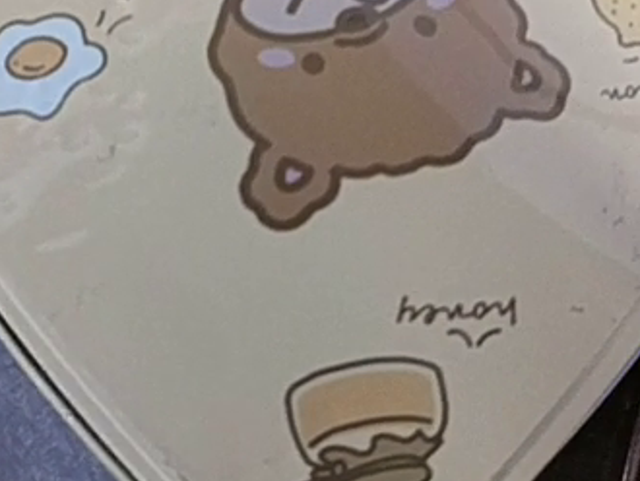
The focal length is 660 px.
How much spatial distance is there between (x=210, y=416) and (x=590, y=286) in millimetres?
54

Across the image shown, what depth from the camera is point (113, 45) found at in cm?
9.6

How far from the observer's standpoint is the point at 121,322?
8.5cm

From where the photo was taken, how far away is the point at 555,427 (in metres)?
0.080

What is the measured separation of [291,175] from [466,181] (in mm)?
24

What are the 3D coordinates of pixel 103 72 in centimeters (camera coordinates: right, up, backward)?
(-3.3, 2.5, -9.5)

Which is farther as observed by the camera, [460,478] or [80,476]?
[80,476]

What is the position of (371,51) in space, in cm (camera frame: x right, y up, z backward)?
(0.8, 2.8, -9.6)

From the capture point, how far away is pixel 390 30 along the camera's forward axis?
0.319 ft

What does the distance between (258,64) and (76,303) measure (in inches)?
1.70

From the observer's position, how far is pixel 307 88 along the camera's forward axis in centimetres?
9.5

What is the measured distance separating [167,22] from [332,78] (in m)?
0.028

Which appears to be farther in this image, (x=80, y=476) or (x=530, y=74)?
(x=80, y=476)

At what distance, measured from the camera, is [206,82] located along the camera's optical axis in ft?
0.311

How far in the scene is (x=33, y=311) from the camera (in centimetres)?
8.4

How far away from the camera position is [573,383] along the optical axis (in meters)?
0.081

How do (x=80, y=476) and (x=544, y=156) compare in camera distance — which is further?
(x=80, y=476)

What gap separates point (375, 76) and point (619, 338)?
0.169 feet

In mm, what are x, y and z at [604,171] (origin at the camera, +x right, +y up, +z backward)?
(42, 10, -91)

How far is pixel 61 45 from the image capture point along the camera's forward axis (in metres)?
0.096

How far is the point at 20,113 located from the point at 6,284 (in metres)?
0.027
